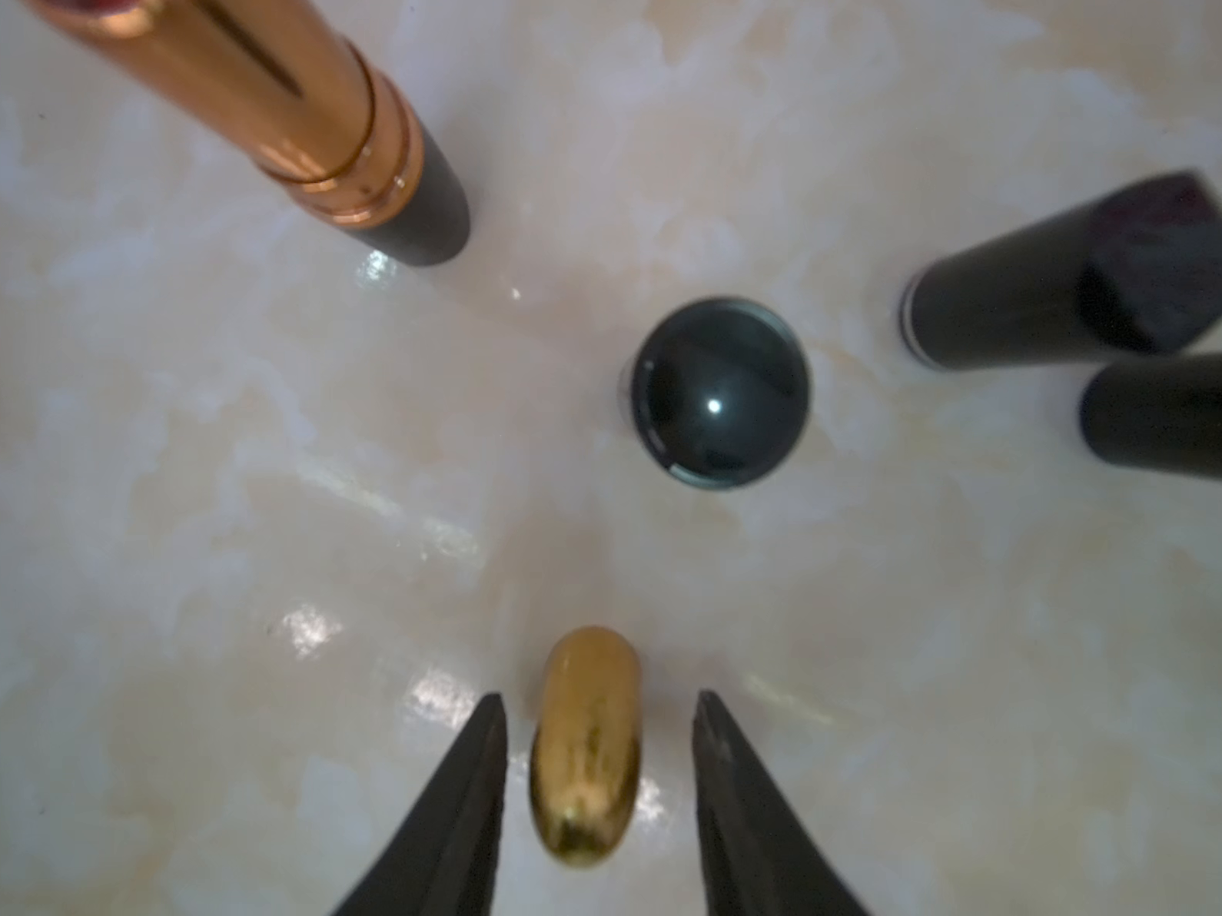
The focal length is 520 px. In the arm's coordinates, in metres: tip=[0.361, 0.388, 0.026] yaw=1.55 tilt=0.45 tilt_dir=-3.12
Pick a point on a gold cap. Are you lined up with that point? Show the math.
Gold cap: pixel (585, 761)
Going straight down, the gripper lands at: (601, 730)
Gap right in the picture ≈ -0.002 m
Gap up in the picture ≈ 0.007 m (measured in the arm's xy plane; from this camera angle, the point appears below the landing spot)
Picture right, in the arm's axes = (cos(yaw), sin(yaw)) = (cos(1.55), sin(1.55)) = (0.021, 1.000)
Picture up, in the arm's axes = (-sin(yaw), cos(yaw)) = (-1.000, 0.021)
Move = gap right · picture right + gap up · picture up = -0.002 · (0.021, 1.000) + 0.007 · (-1.000, 0.021) = (-0.007, -0.002) m
Goal = tip + move = (0.361, 0.388) + (-0.007, -0.002) = (0.354, 0.386) m
Length of the move = √((-0.007)² + (-0.002)²) = 0.007 m
Lined up (within 0.02 m)? 0.007 < 0.02, so yes
